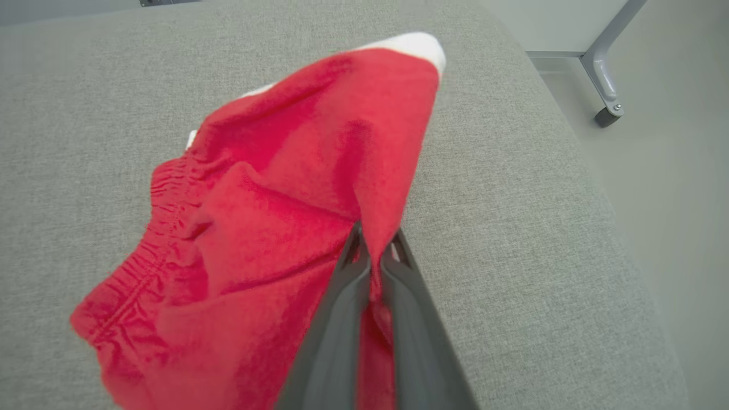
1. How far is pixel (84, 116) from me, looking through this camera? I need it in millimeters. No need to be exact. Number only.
194
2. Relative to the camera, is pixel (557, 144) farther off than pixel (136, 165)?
Yep
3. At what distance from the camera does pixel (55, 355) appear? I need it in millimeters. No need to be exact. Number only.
141
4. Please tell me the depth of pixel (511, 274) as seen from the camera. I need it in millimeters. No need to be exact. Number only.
183
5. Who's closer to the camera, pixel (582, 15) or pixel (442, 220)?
pixel (442, 220)
